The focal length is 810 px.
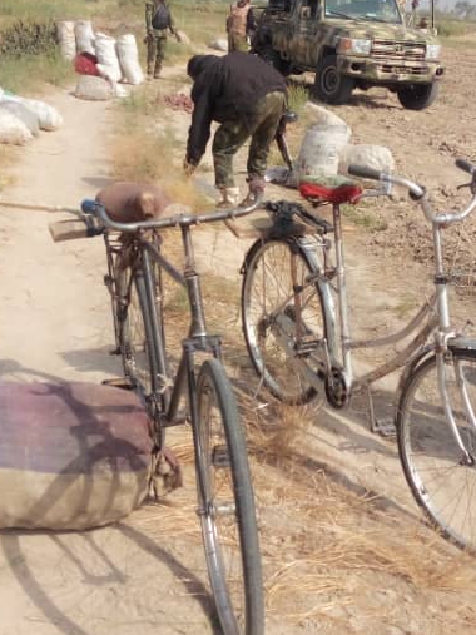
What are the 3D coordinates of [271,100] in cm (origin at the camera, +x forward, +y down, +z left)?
(630, -170, -26)

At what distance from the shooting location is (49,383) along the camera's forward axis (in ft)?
9.43

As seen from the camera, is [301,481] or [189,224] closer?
[189,224]

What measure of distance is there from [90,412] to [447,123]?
1034cm

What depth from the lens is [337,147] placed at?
8.03m

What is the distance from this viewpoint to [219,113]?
6.40 meters

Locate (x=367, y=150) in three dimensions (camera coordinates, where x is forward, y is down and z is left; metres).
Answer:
(7.51, -1.56, -1.21)

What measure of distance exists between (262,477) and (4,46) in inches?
519

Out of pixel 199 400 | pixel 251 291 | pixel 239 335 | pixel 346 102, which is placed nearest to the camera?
pixel 199 400

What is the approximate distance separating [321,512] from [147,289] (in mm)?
1063

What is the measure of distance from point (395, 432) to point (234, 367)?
1.28m

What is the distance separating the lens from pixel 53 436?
2673 mm

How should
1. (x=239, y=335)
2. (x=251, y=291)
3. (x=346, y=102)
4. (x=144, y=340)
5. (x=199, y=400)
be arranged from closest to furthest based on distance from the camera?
(x=199, y=400)
(x=144, y=340)
(x=251, y=291)
(x=239, y=335)
(x=346, y=102)

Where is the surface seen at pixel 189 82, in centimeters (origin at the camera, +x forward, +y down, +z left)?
(1450, -427, 87)

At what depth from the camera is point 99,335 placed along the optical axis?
180 inches

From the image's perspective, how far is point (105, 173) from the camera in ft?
26.5

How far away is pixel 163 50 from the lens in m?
15.4

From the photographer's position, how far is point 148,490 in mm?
2867

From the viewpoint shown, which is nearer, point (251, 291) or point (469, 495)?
point (469, 495)

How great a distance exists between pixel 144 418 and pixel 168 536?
420mm

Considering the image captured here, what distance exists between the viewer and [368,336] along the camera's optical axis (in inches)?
187

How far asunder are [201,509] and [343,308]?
1.09 meters
